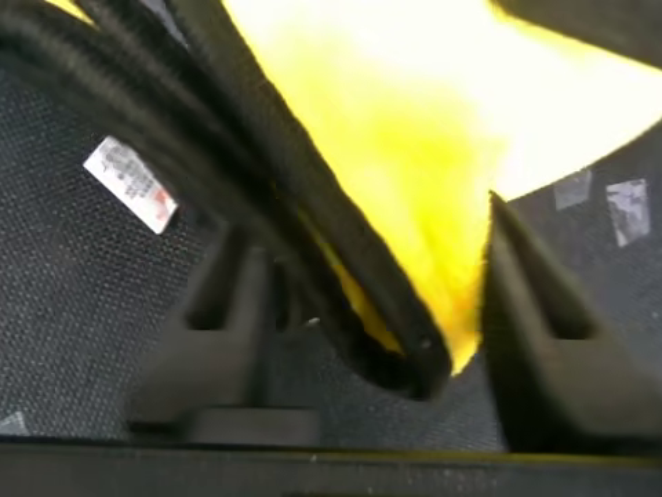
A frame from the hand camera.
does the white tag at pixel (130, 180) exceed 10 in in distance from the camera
No.
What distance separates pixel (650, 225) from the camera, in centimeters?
I'd say 19.0 cm.
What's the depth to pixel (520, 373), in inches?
Roughly 3.1 in from the viewpoint.
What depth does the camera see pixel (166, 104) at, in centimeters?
I'd say 9.1 cm.
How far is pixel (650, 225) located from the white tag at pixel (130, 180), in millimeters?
I'd say 200 mm.
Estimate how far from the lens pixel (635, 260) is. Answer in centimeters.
19.0 cm or so.
